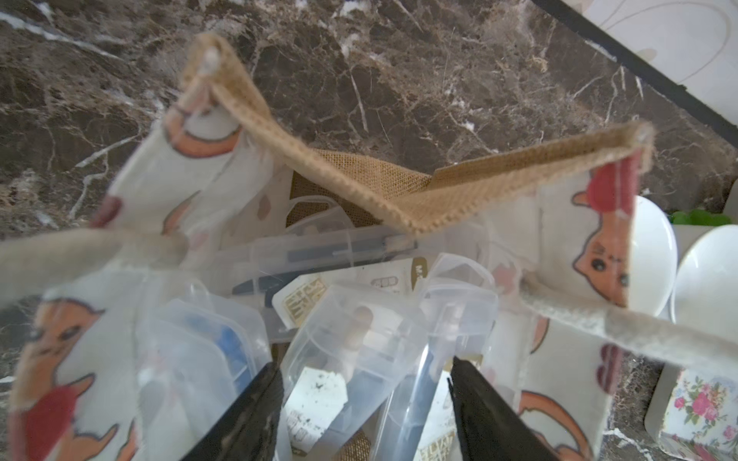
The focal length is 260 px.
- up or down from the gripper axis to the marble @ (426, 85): up
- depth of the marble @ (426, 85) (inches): 8.4
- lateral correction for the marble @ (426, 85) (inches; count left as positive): -2.0
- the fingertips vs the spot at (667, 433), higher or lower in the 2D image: higher
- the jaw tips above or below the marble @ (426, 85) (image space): below
